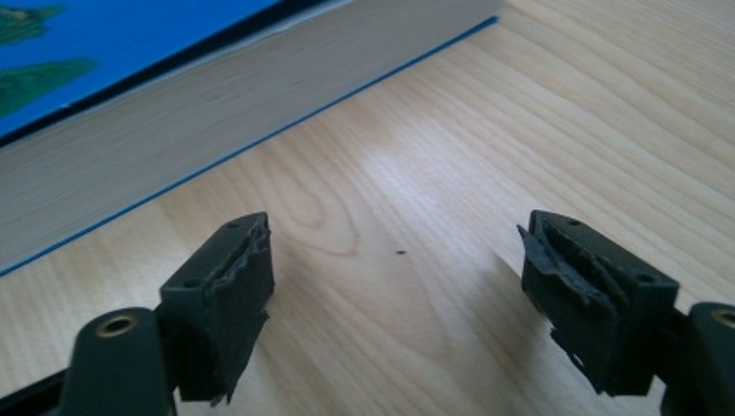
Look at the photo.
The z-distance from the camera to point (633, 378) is 6.3 cm.
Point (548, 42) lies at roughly 15.5 cm from the camera.
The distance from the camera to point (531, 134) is 13.1 cm.
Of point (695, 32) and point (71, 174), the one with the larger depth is point (695, 32).
